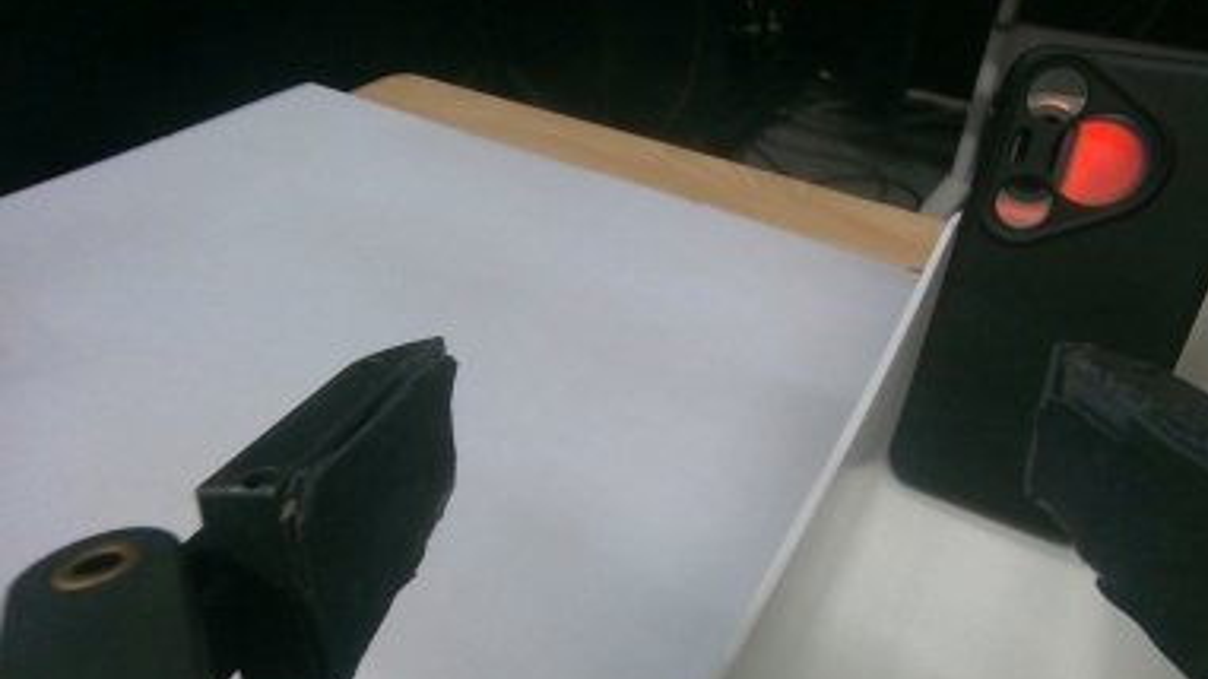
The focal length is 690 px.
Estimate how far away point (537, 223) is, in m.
0.43
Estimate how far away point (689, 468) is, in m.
0.28
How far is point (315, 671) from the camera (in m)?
0.07
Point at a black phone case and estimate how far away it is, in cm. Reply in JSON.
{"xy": [1095, 277], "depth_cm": 22.8}
